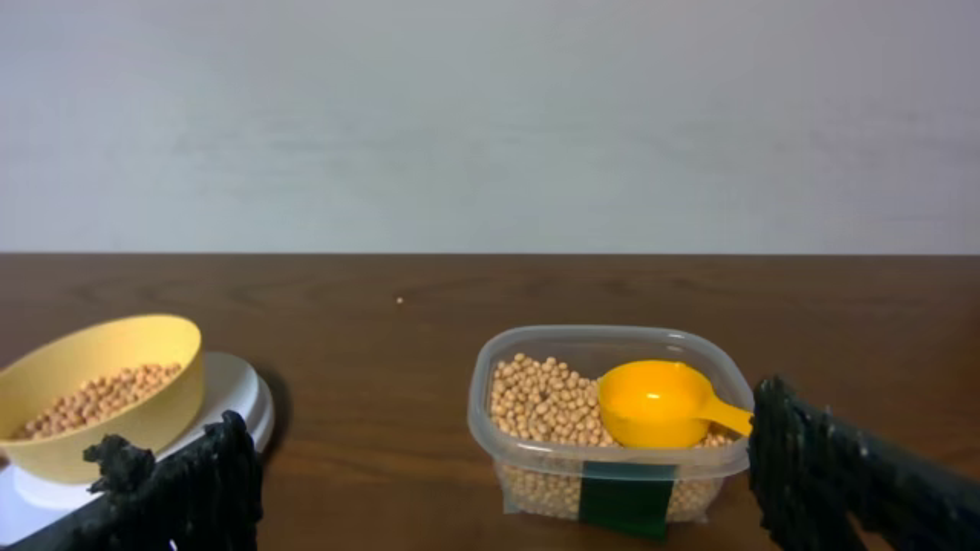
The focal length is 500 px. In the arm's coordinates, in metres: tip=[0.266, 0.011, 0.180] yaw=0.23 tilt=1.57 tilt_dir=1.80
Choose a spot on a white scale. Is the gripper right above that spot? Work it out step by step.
White scale: pixel (39, 499)
Going straight down, the gripper lands: below the image
Offset right in the image ≈ -0.250 m
Offset up in the image ≈ 0.123 m
Image right, in the arm's axes = (cos(yaw), sin(yaw)) = (cos(0.23), sin(0.23)) = (0.974, 0.228)
Image up, in the arm's axes = (-sin(yaw), cos(yaw)) = (-0.228, 0.974)
Move = offset right × image right + offset up × image up = -0.250 × (0.974, 0.228) + 0.123 × (-0.228, 0.974) = (-0.272, 0.063) m
Goal = tip + move = (0.266, 0.011) + (-0.272, 0.063) = (-0.006, 0.074) m
Length of the move = √((-0.272)² + 0.063²) = 0.279 m
Lined up (within 0.02 m)? 0.279 ≥ 0.02, so no
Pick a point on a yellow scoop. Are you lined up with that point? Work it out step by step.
Yellow scoop: pixel (662, 406)
Going straight down, the gripper lands: below the image
Offset right in the image ≈ 0.103 m
Offset up in the image ≈ 0.165 m
Image right, in the arm's axes = (cos(yaw), sin(yaw)) = (cos(0.23), sin(0.23)) = (0.974, 0.228)
Image up, in the arm's axes = (-sin(yaw), cos(yaw)) = (-0.228, 0.974)
Move = offset right × image right + offset up × image up = 0.103 × (0.974, 0.228) + 0.165 × (-0.228, 0.974) = (0.063, 0.184) m
Goal = tip + move = (0.266, 0.011) + (0.063, 0.184) = (0.329, 0.195) m
Length of the move = √(0.063² + 0.184²) = 0.194 m
Lined up (within 0.02 m)? 0.194 ≥ 0.02, so no
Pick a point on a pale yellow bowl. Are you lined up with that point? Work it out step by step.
Pale yellow bowl: pixel (144, 339)
Going straight down, the gripper lands: below the image
Offset right in the image ≈ -0.245 m
Offset up in the image ≈ 0.226 m
Image right, in the arm's axes = (cos(yaw), sin(yaw)) = (cos(0.23), sin(0.23)) = (0.974, 0.228)
Image up, in the arm's axes = (-sin(yaw), cos(yaw)) = (-0.228, 0.974)
Move = offset right × image right + offset up × image up = -0.245 × (0.974, 0.228) + 0.226 × (-0.228, 0.974) = (-0.290, 0.164) m
Goal = tip + move = (0.266, 0.011) + (-0.290, 0.164) = (-0.024, 0.175) m
Length of the move = √((-0.290)² + 0.164²) = 0.333 m
Lined up (within 0.02 m)? 0.333 ≥ 0.02, so no
